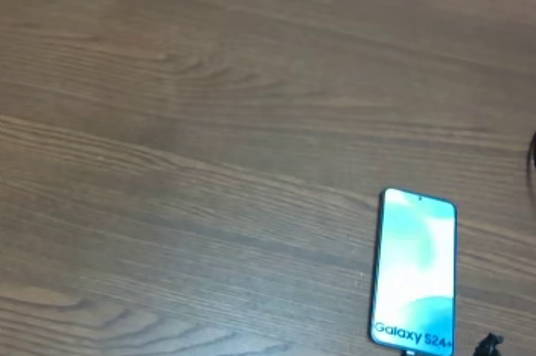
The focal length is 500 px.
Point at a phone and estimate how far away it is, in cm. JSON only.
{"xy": [414, 276], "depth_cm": 46.1}
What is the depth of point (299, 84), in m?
0.546
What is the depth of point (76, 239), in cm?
45.0
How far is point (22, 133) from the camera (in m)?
0.489
